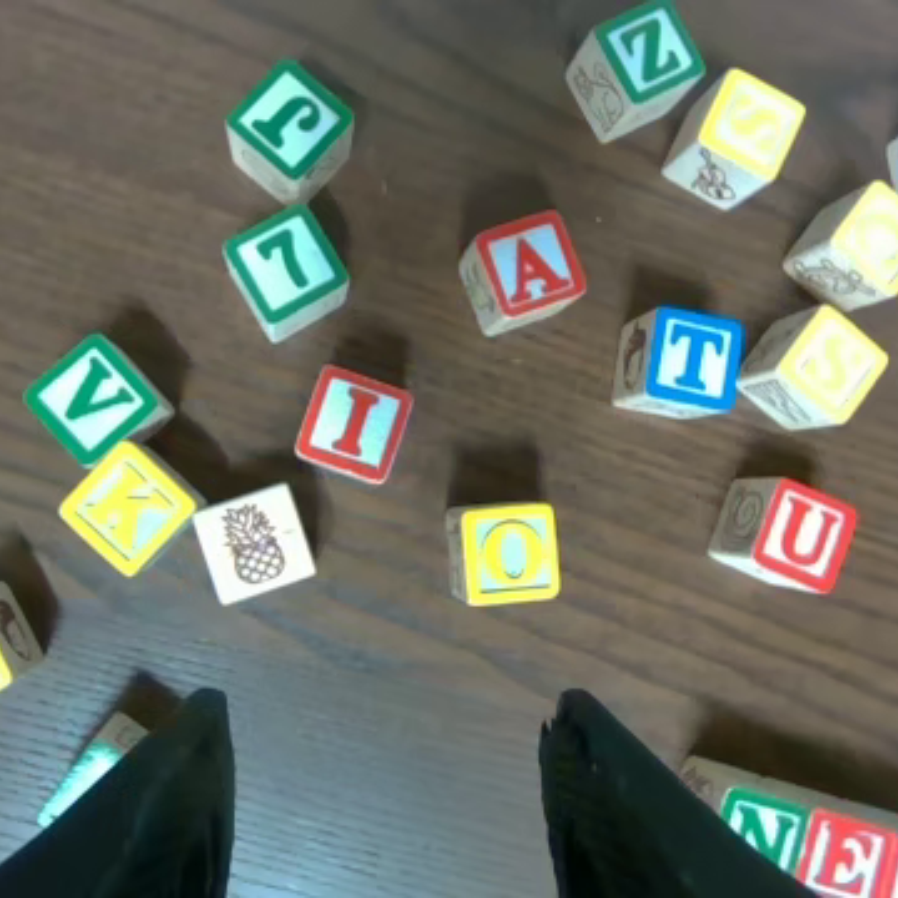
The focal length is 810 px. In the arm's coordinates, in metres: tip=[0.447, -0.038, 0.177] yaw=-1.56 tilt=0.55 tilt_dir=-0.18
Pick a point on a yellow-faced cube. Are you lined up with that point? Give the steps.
Yellow-faced cube: pixel (130, 507)
Where the gripper would land: (313, 592)
Offset right in the image ≈ -0.057 m
Offset up in the image ≈ 0.028 m
Image right, in the arm's axes = (cos(yaw), sin(yaw)) = (cos(-1.56), sin(-1.56)) = (0.011, -1.000)
Image up, in the arm's axes = (-sin(yaw), cos(yaw)) = (1.000, 0.011)
Move = offset right * image right + offset up * image up = -0.057 * (0.011, -1.000) + 0.028 * (1.000, 0.011) = (0.027, 0.057) m
New position = tip + move = (0.447, -0.038) + (0.027, 0.057) = (0.474, 0.019) m
Distance to move = sqrt(0.027^2 + 0.057^2) = 0.063 m
Lined up (within 0.02 m)? 0.063 >= 0.02, so no
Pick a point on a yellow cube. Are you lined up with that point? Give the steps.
Yellow cube: pixel (811, 370)
Where the gripper would land: (313, 592)
Offset right in the image ≈ 0.161 m
Offset up in the image ≈ 0.076 m
Image right, in the arm's axes = (cos(yaw), sin(yaw)) = (cos(-1.56), sin(-1.56)) = (0.011, -1.000)
Image up, in the arm's axes = (-sin(yaw), cos(yaw)) = (1.000, 0.011)
Move = offset right * image right + offset up * image up = 0.161 * (0.011, -1.000) + 0.076 * (1.000, 0.011) = (0.078, -0.160) m
New position = tip + move = (0.447, -0.038) + (0.078, -0.160) = (0.525, -0.198) m
Distance to move = sqrt(0.078^2 + (-0.160)^2) = 0.178 m
Lined up (within 0.02 m)? 0.178 >= 0.02, so no
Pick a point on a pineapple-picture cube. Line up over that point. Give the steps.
Pineapple-picture cube: pixel (253, 532)
Where the gripper would land: (313, 592)
Offset right in the image ≈ -0.020 m
Offset up in the image ≈ 0.020 m
Image right, in the arm's axes = (cos(yaw), sin(yaw)) = (cos(-1.56), sin(-1.56)) = (0.011, -1.000)
Image up, in the arm's axes = (-sin(yaw), cos(yaw)) = (1.000, 0.011)
Move = offset right * image right + offset up * image up = -0.020 * (0.011, -1.000) + 0.020 * (1.000, 0.011) = (0.020, 0.020) m
New position = tip + move = (0.447, -0.038) + (0.020, 0.020) = (0.467, -0.018) m
Distance to move = sqrt(0.020^2 + 0.020^2) = 0.028 m
Lined up before moving (within 0.02 m)? 0.028 >= 0.02, so no
